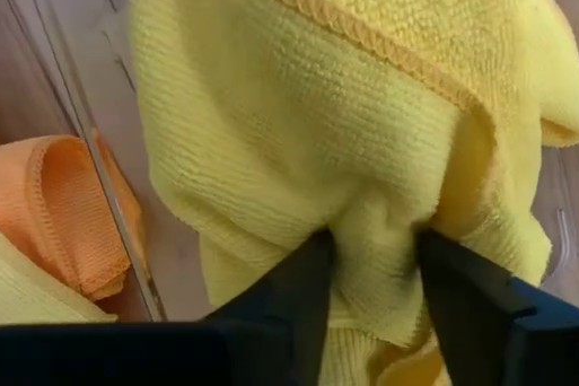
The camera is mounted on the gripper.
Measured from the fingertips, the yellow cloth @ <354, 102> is 46 mm away.
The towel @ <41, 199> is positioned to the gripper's left.
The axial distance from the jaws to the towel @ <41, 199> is 46 mm.
